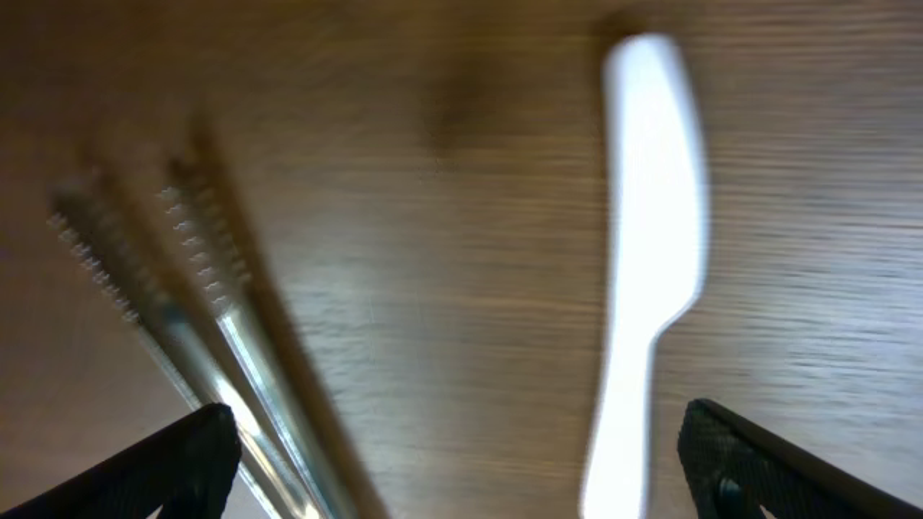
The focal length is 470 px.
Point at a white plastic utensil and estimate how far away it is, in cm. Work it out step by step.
Position in the image: (658, 192)
Endpoints: (608, 276), (702, 280)
Size in pixels = √((702 - 608)² + (280 - 276)²) = 94 px
True size ≈ 2.5 cm
Distance = focal length × true size / size in pixels = 470 × 2.5 / 94 = 12.5 cm
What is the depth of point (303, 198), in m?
0.14
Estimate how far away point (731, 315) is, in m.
0.13
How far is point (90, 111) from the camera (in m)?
0.13
